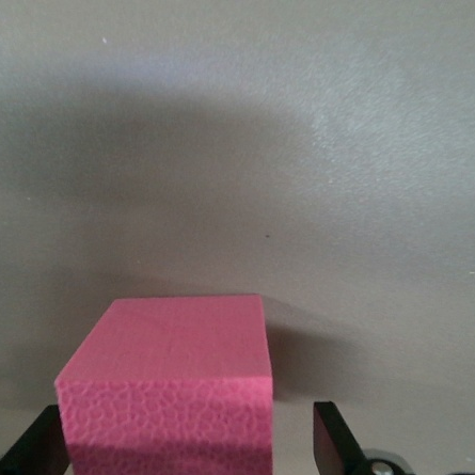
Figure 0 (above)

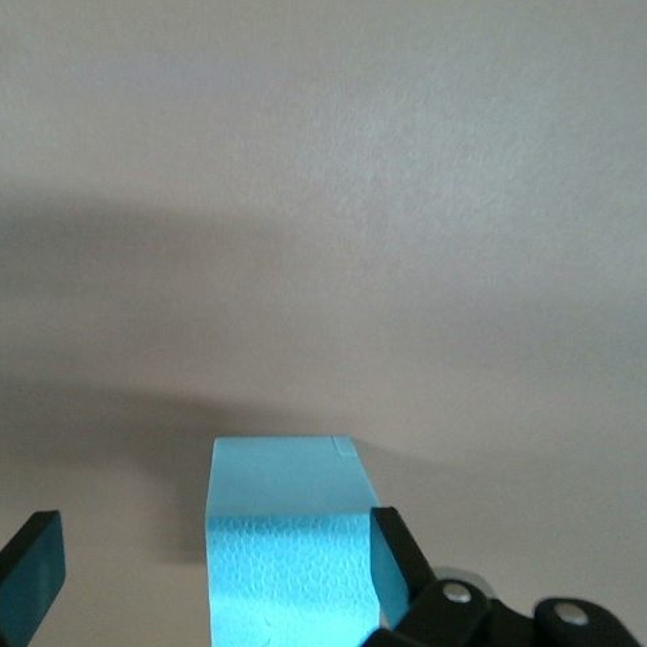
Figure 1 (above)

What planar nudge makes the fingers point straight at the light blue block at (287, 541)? right by 2.2 cm, down by 0.6 cm
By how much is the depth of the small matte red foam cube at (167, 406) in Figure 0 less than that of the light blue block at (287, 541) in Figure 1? 4.9 cm
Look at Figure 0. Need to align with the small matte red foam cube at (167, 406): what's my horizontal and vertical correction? left by 0.4 cm, up by 2.6 cm
